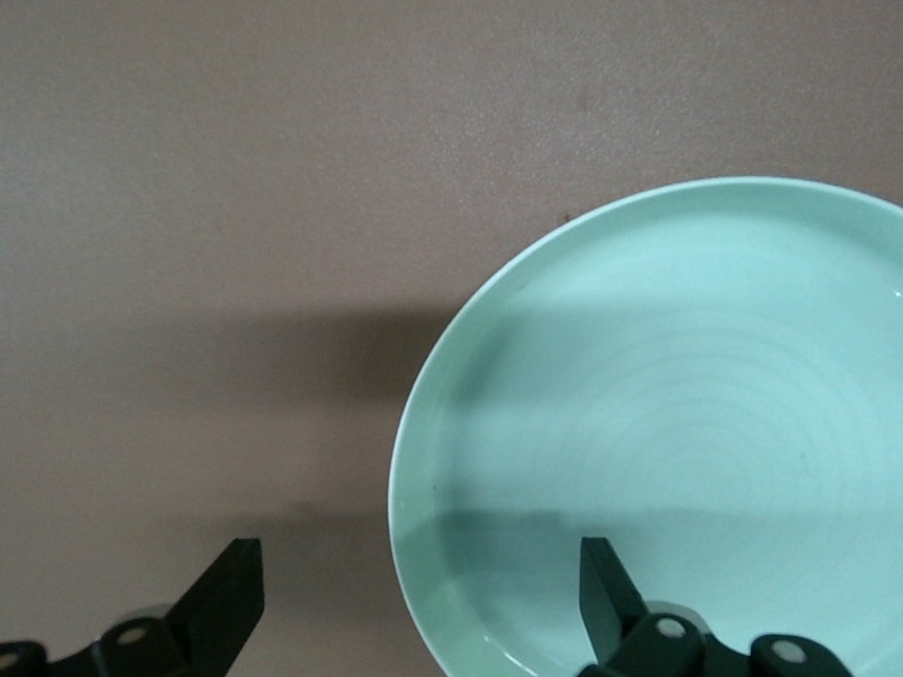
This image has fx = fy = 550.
Need depth of the green plate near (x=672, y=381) from the camera. In cm, please.

16.1 centimetres

how far is the green plate off the gripper line vertically in the hand cam
In cm, please.

Up by 5.1 centimetres

Relative to the hand, does the green plate fall on the left or right?

Right

